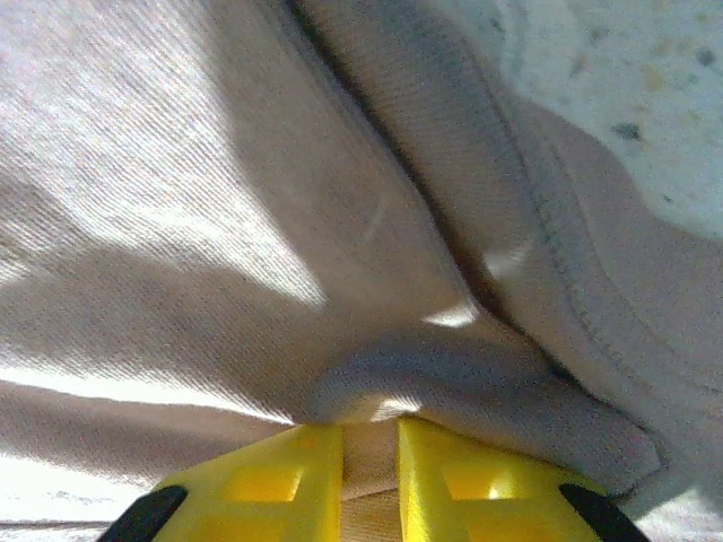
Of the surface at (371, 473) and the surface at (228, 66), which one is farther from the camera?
the surface at (371, 473)
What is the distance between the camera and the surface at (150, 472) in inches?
~4.1 inches
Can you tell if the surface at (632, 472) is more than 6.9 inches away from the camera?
no
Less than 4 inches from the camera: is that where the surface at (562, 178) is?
yes
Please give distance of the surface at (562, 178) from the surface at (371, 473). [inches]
~2.7 inches
